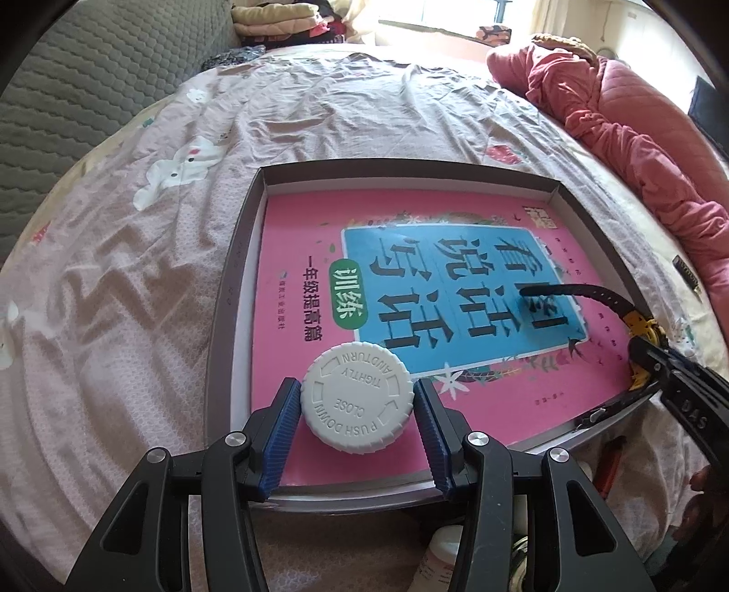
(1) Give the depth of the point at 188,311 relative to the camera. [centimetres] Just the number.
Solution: 15.8
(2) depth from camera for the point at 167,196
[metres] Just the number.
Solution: 0.219
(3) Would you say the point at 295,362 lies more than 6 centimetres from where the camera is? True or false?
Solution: True.
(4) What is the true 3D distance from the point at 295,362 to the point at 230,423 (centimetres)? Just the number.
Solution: 4.7
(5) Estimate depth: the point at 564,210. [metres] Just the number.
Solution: 0.228
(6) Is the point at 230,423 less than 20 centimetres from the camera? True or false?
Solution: True.
